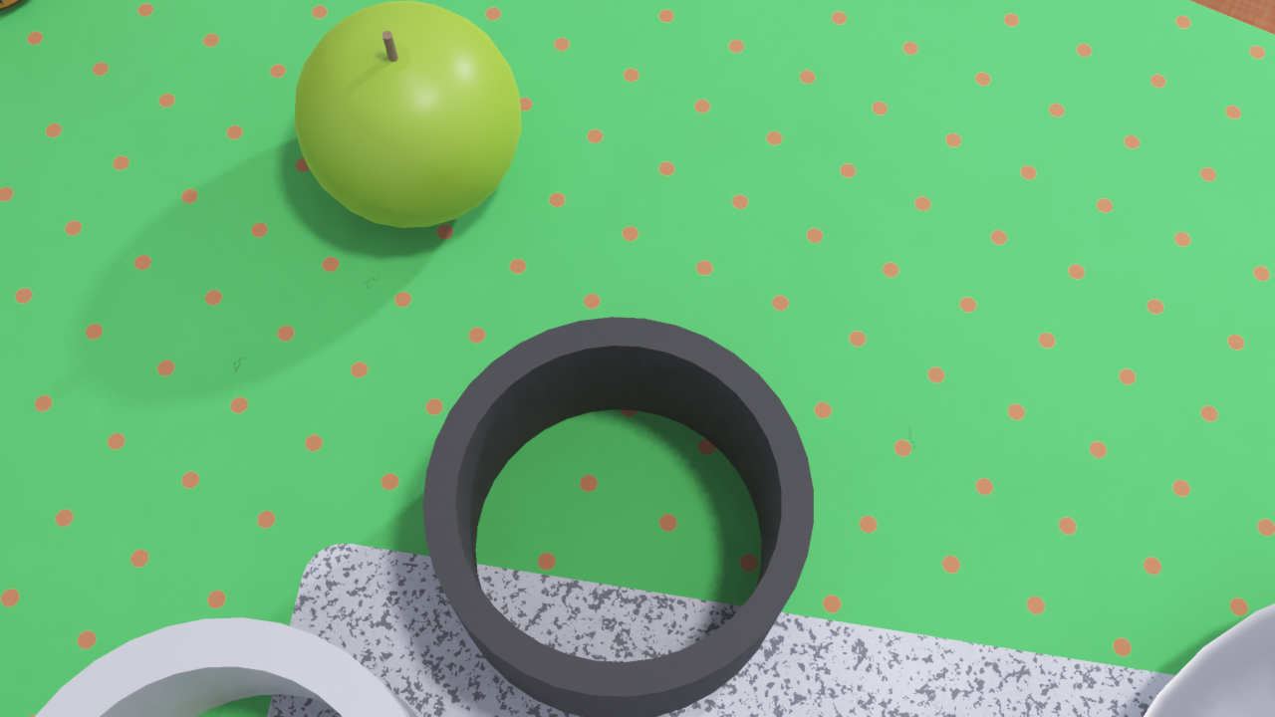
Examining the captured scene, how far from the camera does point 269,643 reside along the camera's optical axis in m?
0.305

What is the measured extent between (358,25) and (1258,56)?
10.72 inches

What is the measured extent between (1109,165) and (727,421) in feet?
0.493

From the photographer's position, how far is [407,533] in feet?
1.193

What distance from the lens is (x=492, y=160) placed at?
364 millimetres

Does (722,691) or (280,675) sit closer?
(280,675)

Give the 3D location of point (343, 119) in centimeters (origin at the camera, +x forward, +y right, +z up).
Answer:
(35.0, -7.5, 6.1)

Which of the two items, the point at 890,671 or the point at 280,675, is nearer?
the point at 280,675

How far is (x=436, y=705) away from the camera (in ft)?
1.139

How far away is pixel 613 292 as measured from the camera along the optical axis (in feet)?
1.278

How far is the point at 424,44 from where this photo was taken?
353mm

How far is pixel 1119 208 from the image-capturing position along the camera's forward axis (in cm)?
40.1

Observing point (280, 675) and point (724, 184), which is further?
point (724, 184)

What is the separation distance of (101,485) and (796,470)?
0.188 meters

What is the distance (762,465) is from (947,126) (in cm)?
13.5

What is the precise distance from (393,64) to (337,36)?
0.068ft

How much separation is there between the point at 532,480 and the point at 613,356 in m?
0.051

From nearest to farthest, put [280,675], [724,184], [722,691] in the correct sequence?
1. [280,675]
2. [722,691]
3. [724,184]

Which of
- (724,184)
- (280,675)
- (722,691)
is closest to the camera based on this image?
(280,675)

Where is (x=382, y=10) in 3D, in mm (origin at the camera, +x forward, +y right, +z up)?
(361, -67, 92)

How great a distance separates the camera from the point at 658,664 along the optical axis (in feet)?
0.998

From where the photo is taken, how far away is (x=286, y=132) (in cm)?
40.7

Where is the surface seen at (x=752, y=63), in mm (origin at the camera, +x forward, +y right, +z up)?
(418, 35, 90)
